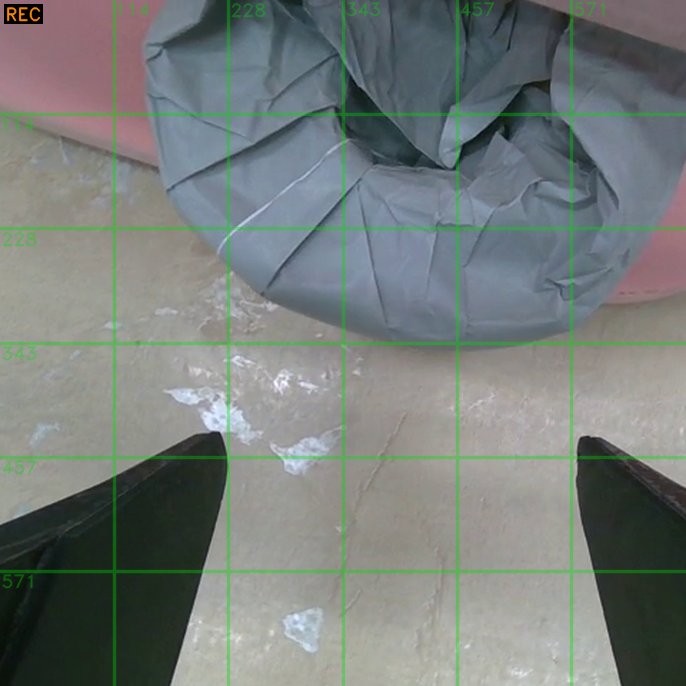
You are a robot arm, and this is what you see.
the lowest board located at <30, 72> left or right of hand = left
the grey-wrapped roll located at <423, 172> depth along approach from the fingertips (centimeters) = 2.4
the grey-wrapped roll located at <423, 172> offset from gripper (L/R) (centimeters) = right: 0.6
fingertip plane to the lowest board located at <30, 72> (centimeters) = 15.8
